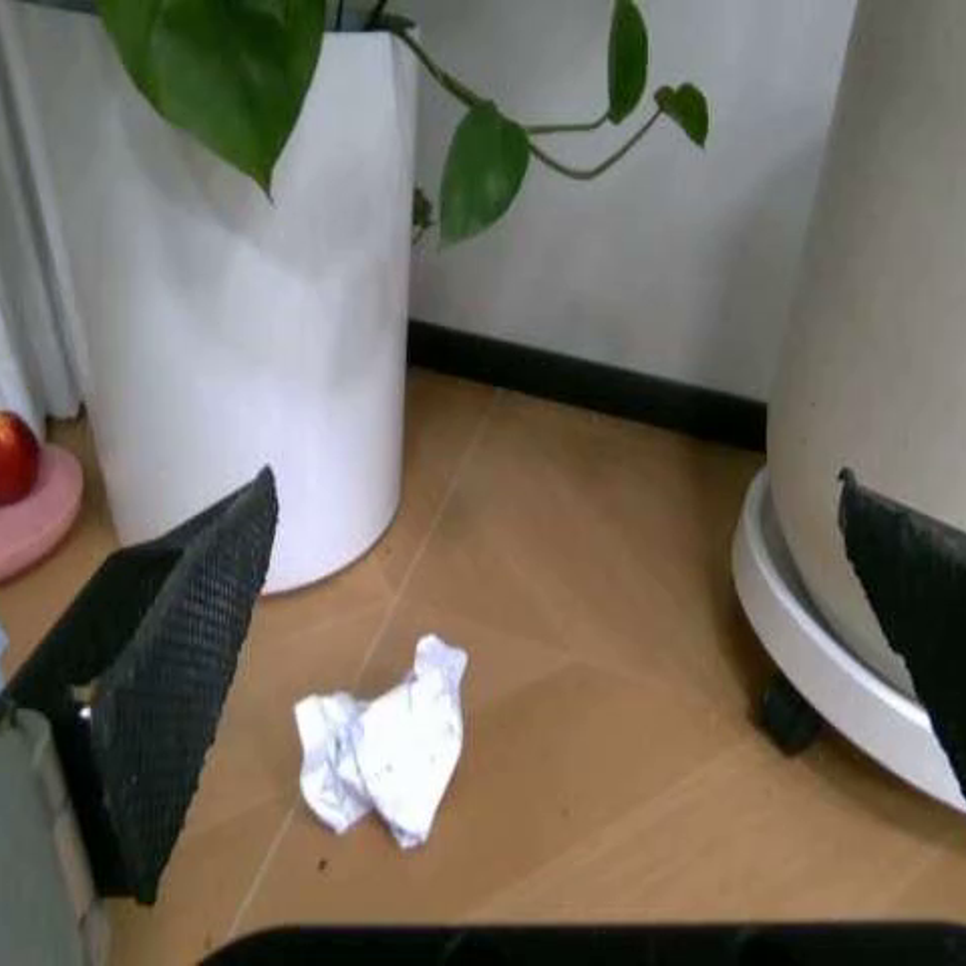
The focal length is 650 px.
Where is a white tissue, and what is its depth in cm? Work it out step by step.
Location: (383, 753)
Edges: (301, 736), (460, 744)
Size in pixels = sqrt((460 - 301)^2 + (744 - 736)^2) = 159 px
True size ≈ 12.4 cm
Distance = focal length * true size / size in pixels = 650 * 12.4 / 159 = 50.7 cm
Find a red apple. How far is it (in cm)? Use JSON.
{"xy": [3, 451], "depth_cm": 73.0}
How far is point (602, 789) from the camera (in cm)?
56.5
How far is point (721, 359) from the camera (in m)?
0.966
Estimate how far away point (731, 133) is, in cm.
86.2
